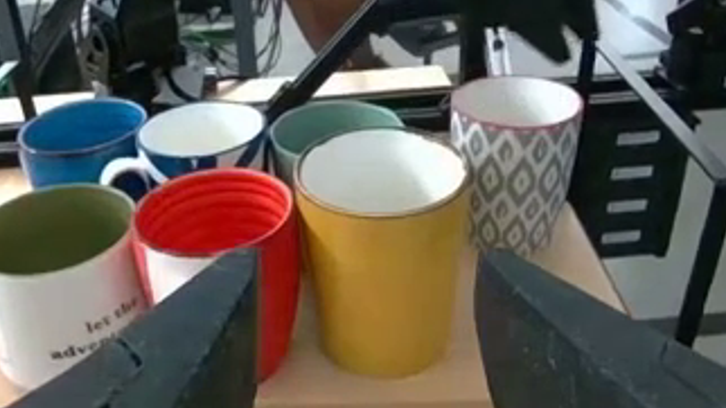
Suppose the arm on whichever side of the frame is closer handles the grey-patterned mug near [517, 161]. Is that the left-side arm?
a: yes b: no
b

To find the grey-patterned mug near [517, 161] in a copy of this photo rotated 180 degrees, should you look on the left or right?
a: right b: left
b

